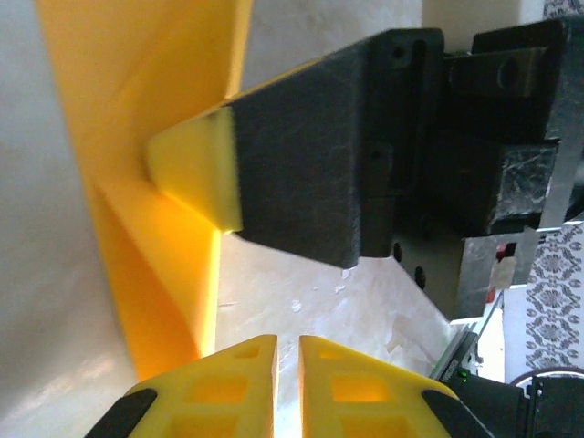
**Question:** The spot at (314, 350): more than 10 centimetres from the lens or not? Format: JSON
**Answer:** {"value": false}

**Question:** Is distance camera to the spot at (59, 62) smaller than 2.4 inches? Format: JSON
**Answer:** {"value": false}

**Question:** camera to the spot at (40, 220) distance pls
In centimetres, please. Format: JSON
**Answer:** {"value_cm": 9.4}

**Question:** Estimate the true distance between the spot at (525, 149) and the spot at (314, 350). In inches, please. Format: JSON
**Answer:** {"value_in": 2.4}

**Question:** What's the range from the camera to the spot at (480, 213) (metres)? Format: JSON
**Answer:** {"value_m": 0.079}

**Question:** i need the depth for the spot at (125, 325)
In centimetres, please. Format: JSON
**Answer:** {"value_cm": 11.2}

